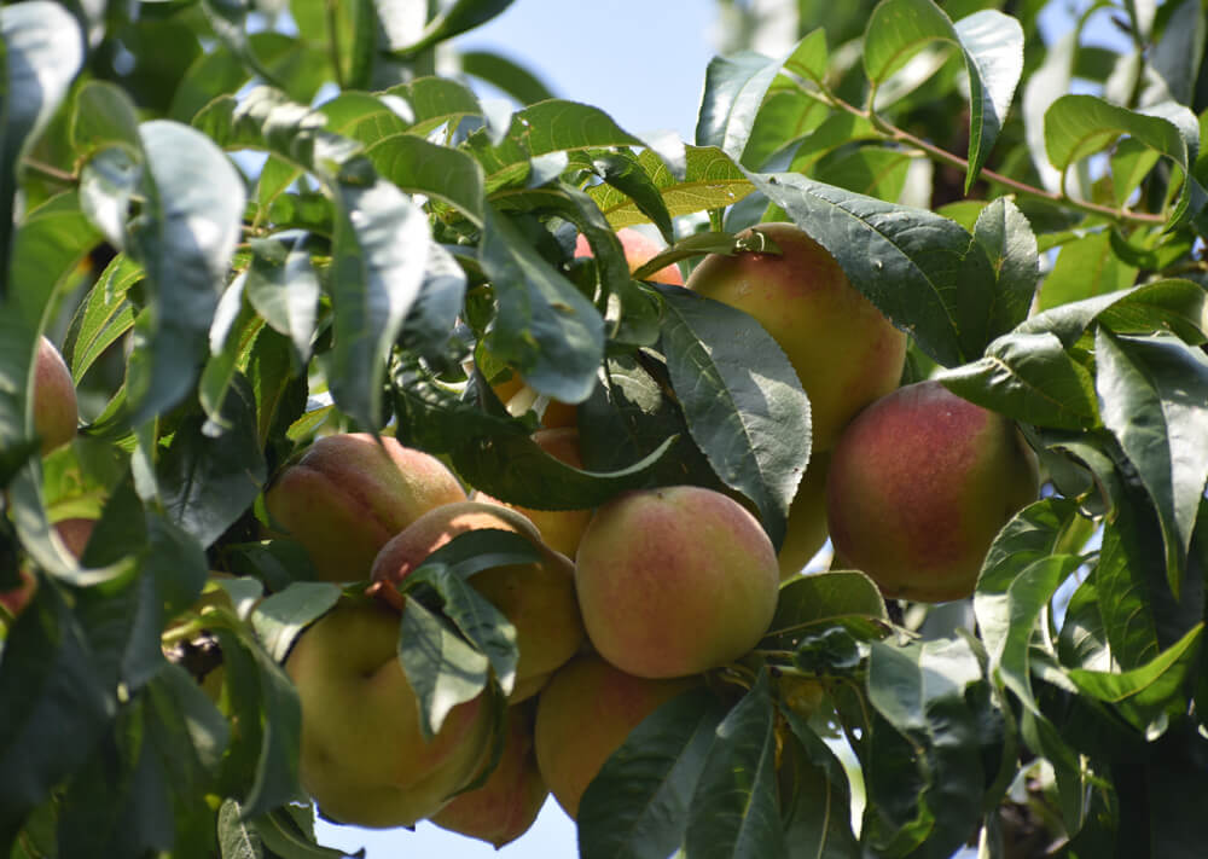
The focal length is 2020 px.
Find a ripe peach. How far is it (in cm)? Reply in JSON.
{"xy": [375, 725], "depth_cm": 61.1}
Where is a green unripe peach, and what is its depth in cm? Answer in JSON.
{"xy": [811, 323], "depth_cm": 69.6}
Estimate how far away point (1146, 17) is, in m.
1.00
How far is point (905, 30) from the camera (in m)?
0.78
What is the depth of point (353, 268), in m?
0.52
